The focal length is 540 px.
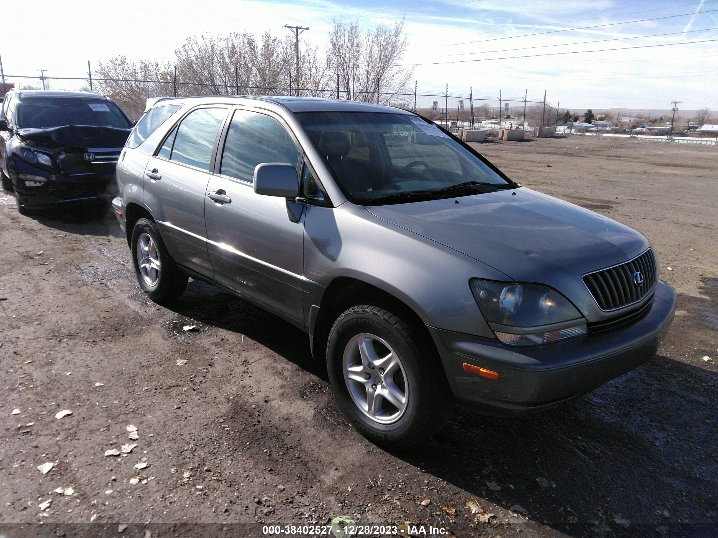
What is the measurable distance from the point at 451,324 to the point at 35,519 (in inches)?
81.3

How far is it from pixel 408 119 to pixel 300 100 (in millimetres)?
912

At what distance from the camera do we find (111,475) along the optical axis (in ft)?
8.89

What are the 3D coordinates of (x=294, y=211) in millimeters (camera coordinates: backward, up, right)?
(-3277, 352, -391)

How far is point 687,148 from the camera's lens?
31594 mm

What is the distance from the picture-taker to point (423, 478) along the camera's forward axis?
275 cm

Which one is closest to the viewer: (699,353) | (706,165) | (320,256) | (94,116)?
(320,256)

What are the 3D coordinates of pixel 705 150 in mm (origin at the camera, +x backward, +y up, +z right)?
(-29734, 6510, 19088)

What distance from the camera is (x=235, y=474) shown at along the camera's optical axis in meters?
2.73

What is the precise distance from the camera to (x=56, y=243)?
697 cm

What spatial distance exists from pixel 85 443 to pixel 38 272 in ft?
11.8

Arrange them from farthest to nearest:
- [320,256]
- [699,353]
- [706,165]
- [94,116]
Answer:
[706,165] → [94,116] → [699,353] → [320,256]

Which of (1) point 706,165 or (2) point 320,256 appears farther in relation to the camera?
(1) point 706,165

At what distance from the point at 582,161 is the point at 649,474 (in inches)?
795

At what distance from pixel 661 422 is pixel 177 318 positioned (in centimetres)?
377

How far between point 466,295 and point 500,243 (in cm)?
40

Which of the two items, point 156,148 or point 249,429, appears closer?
point 249,429

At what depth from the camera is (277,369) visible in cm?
387

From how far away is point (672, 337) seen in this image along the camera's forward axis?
4465 mm

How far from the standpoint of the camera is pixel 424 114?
36469 millimetres

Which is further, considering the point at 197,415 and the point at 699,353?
the point at 699,353

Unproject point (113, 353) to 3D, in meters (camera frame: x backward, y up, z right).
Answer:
(-4.05, -0.63, -1.84)

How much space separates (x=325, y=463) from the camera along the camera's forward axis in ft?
9.30
